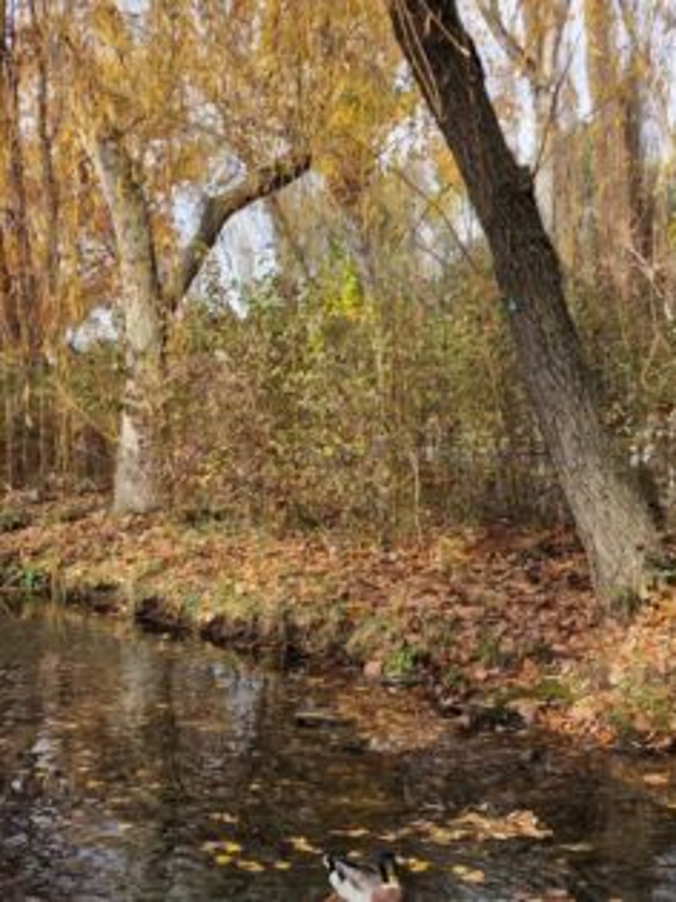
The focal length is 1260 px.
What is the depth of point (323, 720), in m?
7.883
